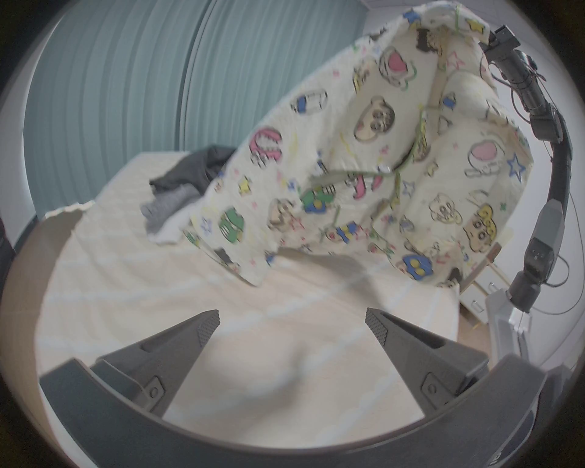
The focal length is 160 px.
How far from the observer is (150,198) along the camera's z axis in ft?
1.091

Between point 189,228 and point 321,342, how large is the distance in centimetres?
27.6

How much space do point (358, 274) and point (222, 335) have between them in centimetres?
25.4

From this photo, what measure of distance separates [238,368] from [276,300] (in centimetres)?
9.8

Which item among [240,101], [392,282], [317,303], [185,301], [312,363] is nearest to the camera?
[312,363]

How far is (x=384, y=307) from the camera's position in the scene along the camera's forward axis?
0.230 metres

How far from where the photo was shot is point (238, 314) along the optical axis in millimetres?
173

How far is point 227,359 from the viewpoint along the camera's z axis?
0.126 metres

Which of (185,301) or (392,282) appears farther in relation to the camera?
(392,282)

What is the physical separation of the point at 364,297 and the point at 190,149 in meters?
1.509

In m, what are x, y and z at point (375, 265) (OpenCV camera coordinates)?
(0.192, 0.072, 0.330)

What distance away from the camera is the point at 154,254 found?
205 mm

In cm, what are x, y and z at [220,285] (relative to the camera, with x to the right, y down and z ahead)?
(-9.7, 7.1, 20.0)

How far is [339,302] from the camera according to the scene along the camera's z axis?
224 mm

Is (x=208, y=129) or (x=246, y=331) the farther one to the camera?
(x=208, y=129)

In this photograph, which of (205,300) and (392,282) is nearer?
(205,300)

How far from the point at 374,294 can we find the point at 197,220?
329mm

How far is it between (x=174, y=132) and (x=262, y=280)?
1.378 metres

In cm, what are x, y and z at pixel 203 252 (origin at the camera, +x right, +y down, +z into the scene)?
(-14.5, 3.1, 24.0)

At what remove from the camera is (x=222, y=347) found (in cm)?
13.5

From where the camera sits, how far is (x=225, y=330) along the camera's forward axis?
0.500ft

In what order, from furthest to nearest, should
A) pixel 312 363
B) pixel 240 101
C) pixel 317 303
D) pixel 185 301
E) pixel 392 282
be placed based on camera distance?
1. pixel 240 101
2. pixel 392 282
3. pixel 317 303
4. pixel 185 301
5. pixel 312 363

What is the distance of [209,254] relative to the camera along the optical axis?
23.7 centimetres
